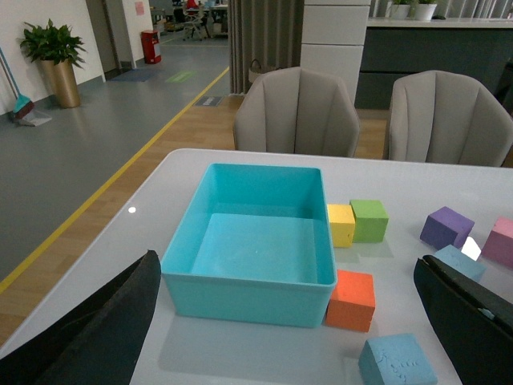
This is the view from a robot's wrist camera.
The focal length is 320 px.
[INFO] Hand cam up/down from the tool axis for the block located at (351, 305): down
[INFO] end effector to the block located at (351, 305) axial (mm): 223
[INFO] sideways offset of the block located at (351, 305) from fingertips (mm; count right as positive): 121
